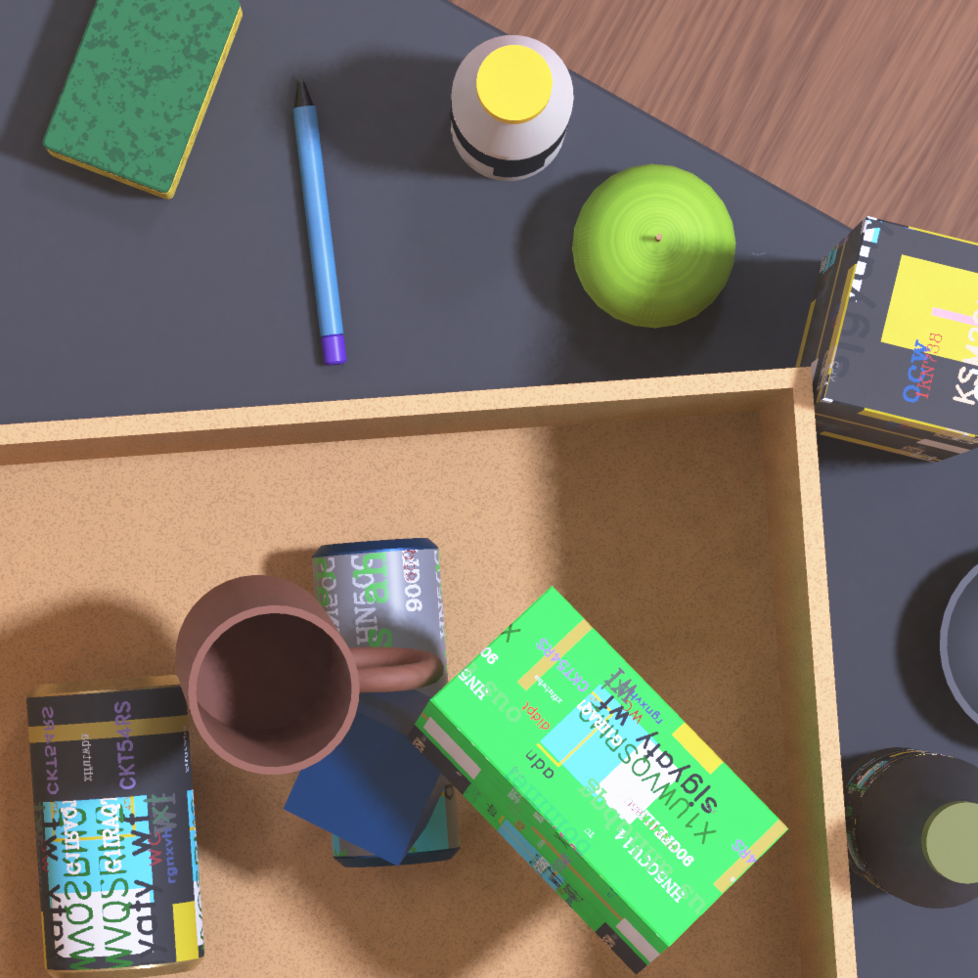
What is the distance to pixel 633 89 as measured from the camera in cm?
244.2

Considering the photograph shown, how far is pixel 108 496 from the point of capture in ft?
5.992

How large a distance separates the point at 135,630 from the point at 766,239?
1.035ft

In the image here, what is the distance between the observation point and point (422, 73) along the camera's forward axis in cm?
183.8

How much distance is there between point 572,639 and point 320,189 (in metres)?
0.270

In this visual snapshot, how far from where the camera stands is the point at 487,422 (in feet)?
5.766

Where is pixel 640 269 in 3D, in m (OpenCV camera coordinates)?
(0.062, -0.090, 1.775)

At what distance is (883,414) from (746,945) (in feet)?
0.944

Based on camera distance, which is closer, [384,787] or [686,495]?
[384,787]

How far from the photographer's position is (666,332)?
1835 millimetres

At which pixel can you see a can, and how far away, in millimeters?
[115, 827], 1756 millimeters

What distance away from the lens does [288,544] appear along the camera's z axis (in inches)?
71.92

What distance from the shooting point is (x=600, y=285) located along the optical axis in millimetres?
1787

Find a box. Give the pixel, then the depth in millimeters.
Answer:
[595, 780], 1645 millimeters

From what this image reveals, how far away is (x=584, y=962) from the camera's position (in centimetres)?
182.2

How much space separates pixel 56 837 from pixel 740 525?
0.318 metres

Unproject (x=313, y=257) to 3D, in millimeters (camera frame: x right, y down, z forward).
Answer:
(-74, -98, 1826)

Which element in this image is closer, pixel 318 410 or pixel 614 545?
pixel 318 410
